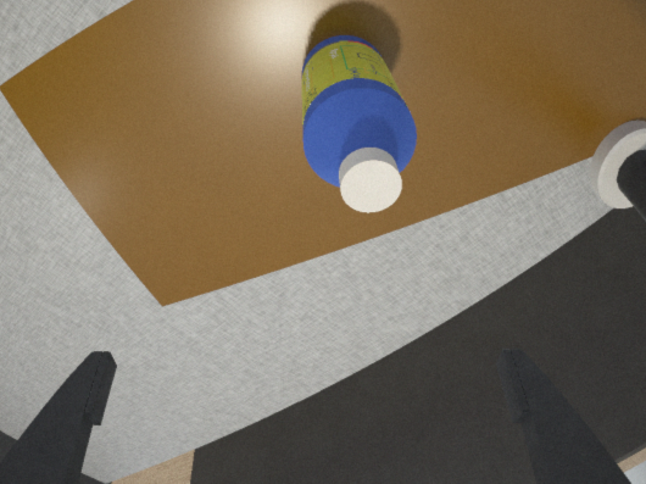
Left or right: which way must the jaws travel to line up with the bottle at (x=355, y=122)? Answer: I'd say right.
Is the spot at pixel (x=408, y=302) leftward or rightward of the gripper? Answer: The answer is right.
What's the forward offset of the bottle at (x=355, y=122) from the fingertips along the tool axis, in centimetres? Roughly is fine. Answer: The bottle at (x=355, y=122): 15 cm.
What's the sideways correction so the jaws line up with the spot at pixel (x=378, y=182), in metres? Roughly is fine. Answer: Approximately 0.04 m right.
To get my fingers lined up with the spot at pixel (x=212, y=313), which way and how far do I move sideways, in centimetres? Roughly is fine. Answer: For the spot at pixel (x=212, y=313): 10 cm left.
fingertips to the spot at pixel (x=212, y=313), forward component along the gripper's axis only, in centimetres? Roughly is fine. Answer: Close to 26 cm.
